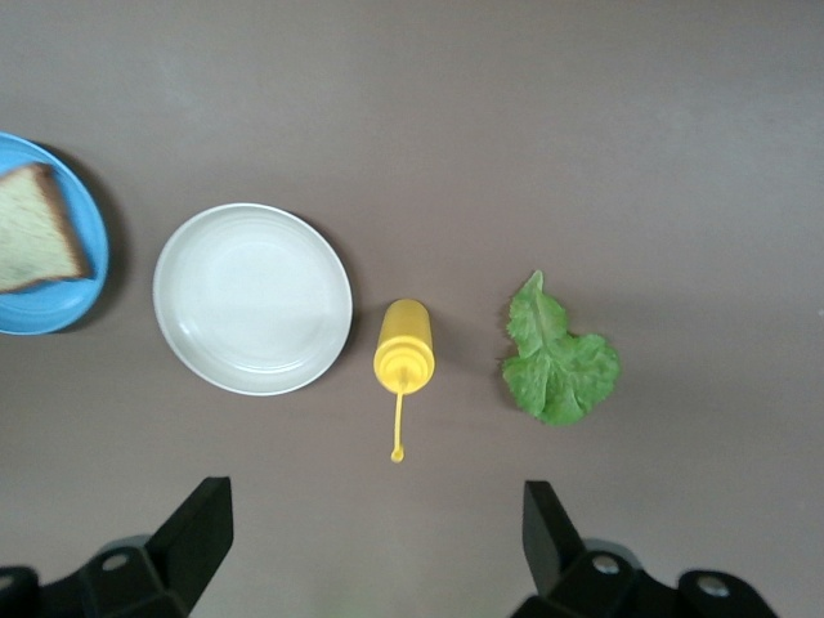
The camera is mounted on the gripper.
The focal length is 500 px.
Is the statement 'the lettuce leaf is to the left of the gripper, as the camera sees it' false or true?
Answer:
false
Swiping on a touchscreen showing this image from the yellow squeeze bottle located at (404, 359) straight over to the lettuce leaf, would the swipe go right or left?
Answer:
right
